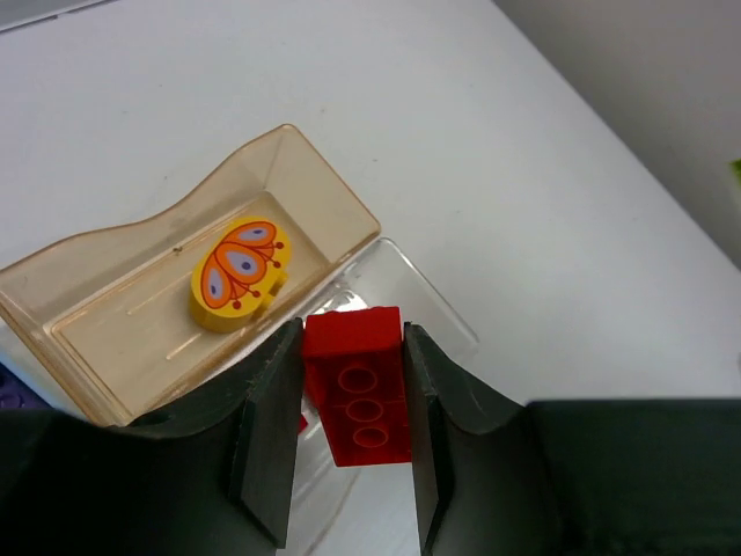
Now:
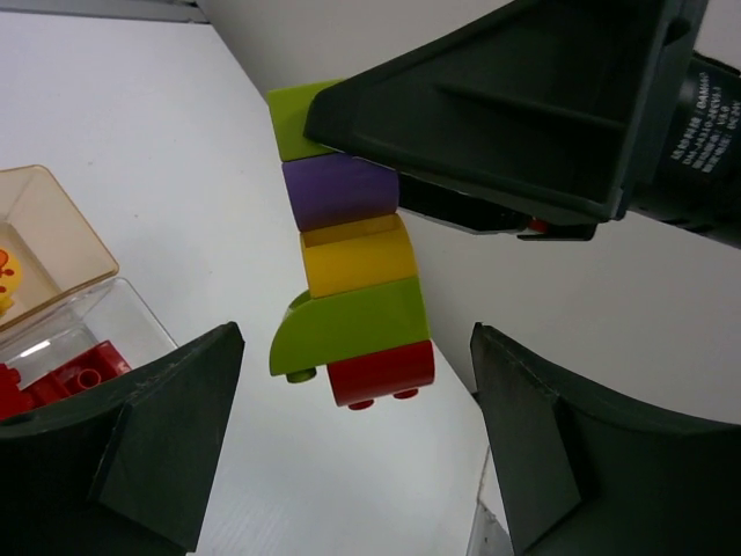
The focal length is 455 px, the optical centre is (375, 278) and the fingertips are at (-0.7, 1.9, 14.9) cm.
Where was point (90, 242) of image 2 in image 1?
[348, 201]
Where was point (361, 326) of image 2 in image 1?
out of view
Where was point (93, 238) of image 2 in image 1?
[349, 195]
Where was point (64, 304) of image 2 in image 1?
[336, 275]
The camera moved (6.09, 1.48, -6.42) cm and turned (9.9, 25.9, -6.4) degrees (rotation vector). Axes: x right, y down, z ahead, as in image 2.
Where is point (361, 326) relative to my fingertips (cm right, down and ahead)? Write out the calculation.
Same point in image 1: out of view, so can't triangulate
Depth ≈ 13.2 cm
Right of the camera = (x - centre x) · depth / focal length = (361 - 375) · 13.2 / 455 = -0.4 cm
Down from the camera = (y - centre y) · depth / focal length = (326 - 278) · 13.2 / 455 = 1.4 cm
Offset = (right, down, depth) - fingertips = (-0.4, 1.4, 13.2) - (-0.7, 1.9, 14.9) = (0.3, -0.5, -1.7) cm
Between the fingers? maybe
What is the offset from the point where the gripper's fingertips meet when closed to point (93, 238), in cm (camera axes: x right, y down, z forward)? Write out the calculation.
Same point in image 1: (349, 195)
Lens distortion: small, but the point shifts too little to triangulate reliably
Depth ≈ 28.2 cm
Right of the camera ≈ -17.7 cm
Down from the camera ≈ -2.5 cm
Offset = (right, down, depth) - fingertips = (-17.7, -2.5, 28.2) - (-0.7, 1.9, 14.9) = (-17.0, -4.4, 13.3) cm
Between the fingers? no
